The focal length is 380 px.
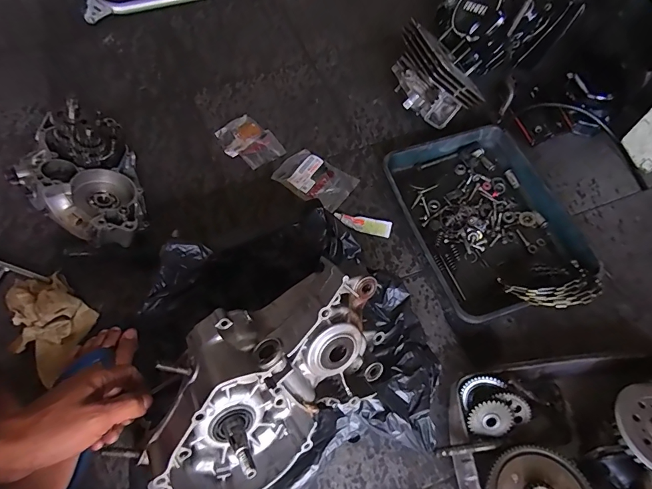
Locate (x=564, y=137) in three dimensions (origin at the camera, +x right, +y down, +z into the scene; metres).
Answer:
(0.498, -0.224, 0.805)

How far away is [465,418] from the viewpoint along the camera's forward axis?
0.532 meters

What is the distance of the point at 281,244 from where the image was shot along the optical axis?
0.563m

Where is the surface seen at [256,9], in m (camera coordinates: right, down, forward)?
(-0.183, -0.623, 1.021)

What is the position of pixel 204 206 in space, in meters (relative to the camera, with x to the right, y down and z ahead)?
(-0.237, -0.075, 0.748)

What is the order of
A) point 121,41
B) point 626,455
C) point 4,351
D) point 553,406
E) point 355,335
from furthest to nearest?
point 121,41 > point 4,351 > point 553,406 > point 626,455 > point 355,335

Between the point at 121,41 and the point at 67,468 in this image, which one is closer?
the point at 67,468

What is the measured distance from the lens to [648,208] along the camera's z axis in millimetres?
736

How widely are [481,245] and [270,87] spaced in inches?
22.88

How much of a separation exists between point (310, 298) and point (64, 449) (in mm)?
241

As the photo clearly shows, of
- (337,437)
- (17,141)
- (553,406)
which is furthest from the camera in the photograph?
(17,141)

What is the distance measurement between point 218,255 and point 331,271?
0.773 feet

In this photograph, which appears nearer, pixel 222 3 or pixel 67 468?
pixel 67 468

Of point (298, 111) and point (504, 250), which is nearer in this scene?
point (504, 250)

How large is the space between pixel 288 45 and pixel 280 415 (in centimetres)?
85.1

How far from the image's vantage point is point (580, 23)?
2.786ft

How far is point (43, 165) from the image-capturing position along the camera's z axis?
638 millimetres

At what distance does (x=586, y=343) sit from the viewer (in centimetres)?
62.7

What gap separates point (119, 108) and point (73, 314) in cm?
47.0

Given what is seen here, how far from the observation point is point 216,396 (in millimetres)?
375

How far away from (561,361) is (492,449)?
171mm

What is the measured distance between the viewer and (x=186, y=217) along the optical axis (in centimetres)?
74.0

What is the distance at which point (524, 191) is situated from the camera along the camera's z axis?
2.431 ft
